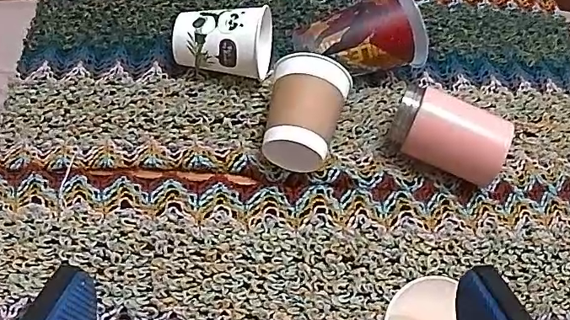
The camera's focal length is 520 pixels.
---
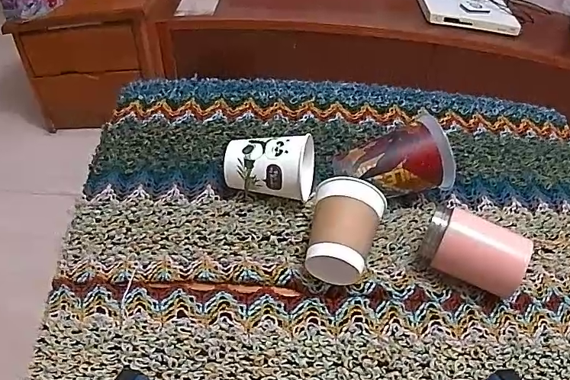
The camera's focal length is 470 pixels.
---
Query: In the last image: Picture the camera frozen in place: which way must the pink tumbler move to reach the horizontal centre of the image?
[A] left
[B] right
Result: A
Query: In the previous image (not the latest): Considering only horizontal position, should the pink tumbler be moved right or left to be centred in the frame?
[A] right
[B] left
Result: B
